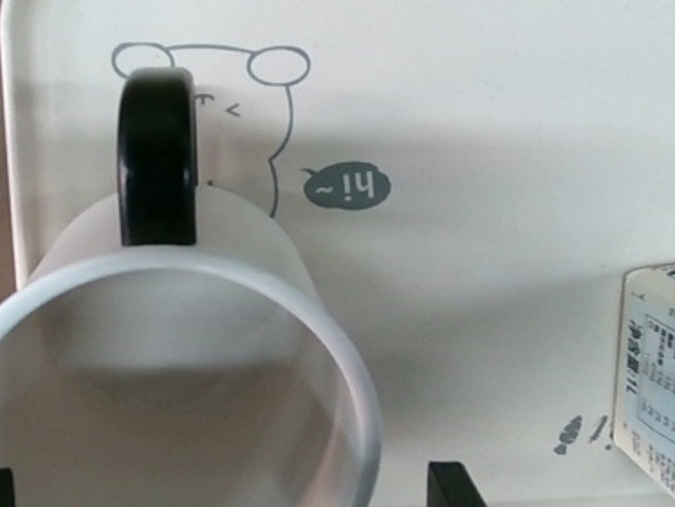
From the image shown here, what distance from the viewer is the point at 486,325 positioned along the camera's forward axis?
25.6 cm

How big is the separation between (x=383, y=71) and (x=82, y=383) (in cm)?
14.0

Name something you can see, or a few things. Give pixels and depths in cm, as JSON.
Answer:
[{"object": "black handle", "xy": [161, 134], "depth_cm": 14.4}, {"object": "white cup", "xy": [161, 448], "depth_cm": 21.9}]

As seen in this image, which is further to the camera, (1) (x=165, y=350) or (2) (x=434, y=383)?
(2) (x=434, y=383)

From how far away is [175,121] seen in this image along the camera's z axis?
146mm

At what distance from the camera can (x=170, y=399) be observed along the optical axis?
0.236 metres

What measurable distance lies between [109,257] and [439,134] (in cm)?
12.8

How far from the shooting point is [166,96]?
0.148 metres

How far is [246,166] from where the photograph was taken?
0.725 ft

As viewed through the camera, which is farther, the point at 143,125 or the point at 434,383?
the point at 434,383

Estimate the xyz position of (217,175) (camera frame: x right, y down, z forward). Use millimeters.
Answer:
(-39, -25, 220)

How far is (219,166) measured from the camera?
219 millimetres

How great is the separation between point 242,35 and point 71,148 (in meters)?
0.063

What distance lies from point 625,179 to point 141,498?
0.618 feet

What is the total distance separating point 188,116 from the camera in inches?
5.82

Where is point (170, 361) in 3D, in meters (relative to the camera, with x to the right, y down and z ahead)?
(-0.057, 0.037, 0.235)

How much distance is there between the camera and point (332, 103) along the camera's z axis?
0.220 m

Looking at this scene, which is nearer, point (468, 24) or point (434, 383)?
point (468, 24)
